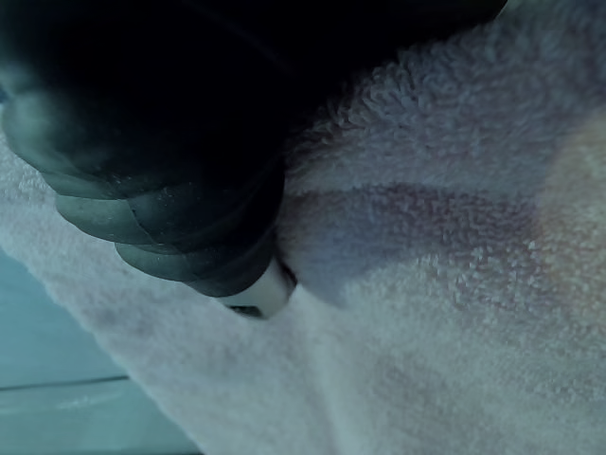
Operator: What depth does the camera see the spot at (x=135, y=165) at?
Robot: 0.053 metres.
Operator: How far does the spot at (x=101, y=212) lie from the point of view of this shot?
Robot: Roughly 0.061 metres.
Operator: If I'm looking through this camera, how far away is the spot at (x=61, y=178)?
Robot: Its depth is about 0.061 metres.
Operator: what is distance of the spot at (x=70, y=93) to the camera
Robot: Close to 0.043 metres.
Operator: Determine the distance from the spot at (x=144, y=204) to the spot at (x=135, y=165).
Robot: Roughly 0.010 metres.
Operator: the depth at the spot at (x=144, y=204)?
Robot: It's about 0.061 metres away.
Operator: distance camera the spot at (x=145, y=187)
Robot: Maybe 0.060 metres.
